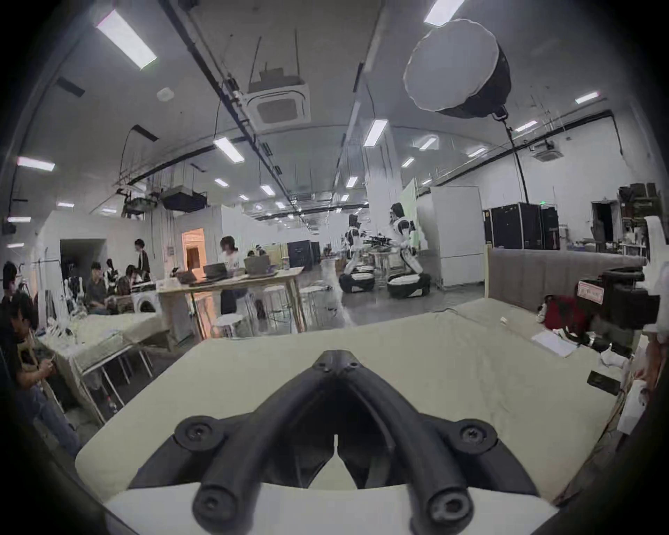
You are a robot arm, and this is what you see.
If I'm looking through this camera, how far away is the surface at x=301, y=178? 865.6cm
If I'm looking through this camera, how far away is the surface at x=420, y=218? 364.5cm
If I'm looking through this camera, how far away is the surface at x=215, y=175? 702.7cm
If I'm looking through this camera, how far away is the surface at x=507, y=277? 95.1cm
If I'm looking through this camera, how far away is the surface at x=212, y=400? 51.5cm
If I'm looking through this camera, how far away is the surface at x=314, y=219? 864.8cm
